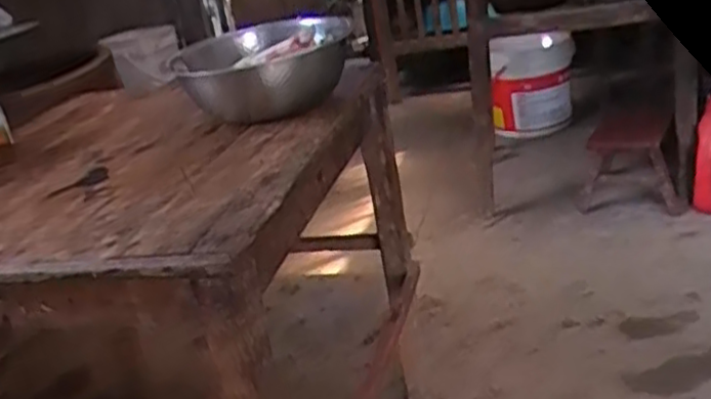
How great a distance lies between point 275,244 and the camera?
0.671 metres

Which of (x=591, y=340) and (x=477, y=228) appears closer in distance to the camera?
(x=591, y=340)

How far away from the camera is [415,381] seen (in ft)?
4.249

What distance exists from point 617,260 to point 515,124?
0.785 metres

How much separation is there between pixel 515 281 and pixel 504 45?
0.797m

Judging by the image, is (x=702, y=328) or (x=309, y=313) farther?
(x=309, y=313)

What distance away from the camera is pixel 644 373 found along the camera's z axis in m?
1.248

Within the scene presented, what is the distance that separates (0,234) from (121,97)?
430 mm

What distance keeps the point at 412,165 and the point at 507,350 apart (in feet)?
2.912

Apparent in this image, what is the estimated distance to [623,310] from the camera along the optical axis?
1403mm

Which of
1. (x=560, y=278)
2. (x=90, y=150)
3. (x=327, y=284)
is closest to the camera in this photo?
(x=90, y=150)

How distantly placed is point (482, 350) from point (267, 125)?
0.731 m

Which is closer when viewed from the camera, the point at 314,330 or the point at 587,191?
the point at 314,330

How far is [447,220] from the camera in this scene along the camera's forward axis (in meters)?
1.809

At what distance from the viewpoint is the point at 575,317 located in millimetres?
1411

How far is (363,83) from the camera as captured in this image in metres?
0.945

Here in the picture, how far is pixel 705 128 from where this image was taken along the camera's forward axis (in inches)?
61.65

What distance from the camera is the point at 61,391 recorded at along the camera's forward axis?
1447 millimetres

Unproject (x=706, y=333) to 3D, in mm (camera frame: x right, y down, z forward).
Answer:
(607, 231, 1304)

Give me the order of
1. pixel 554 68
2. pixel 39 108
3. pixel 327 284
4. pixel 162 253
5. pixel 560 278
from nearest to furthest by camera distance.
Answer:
pixel 162 253
pixel 39 108
pixel 560 278
pixel 327 284
pixel 554 68

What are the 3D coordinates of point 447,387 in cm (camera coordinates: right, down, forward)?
(15.7, 32.3, 129.4)

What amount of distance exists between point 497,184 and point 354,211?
365 millimetres

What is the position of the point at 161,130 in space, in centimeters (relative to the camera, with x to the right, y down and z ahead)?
(-23.5, -8.4, 91.2)
